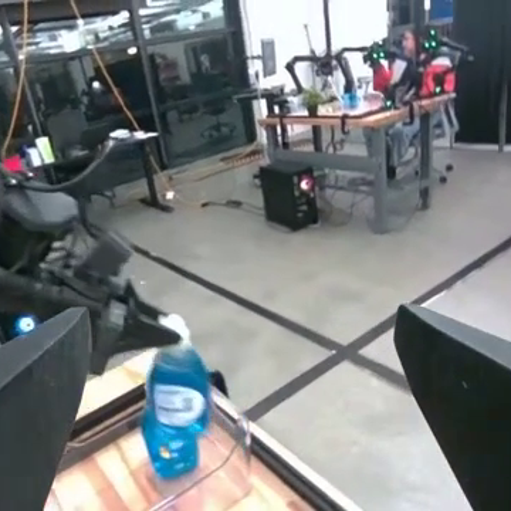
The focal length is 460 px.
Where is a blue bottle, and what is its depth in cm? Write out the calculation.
Pixel: (178, 388)
Edge pixels: (146, 394), (208, 401)
Size in the image = √((208 - 146)² + (401 - 394)²) = 62 px
Actual size ≈ 7.5 cm
Distance = focal length × actual size / size in the image = 460 × 7.5 / 62 = 55.6 cm
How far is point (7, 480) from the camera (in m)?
0.069
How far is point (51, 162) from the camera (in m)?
4.174
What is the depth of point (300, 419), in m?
1.872
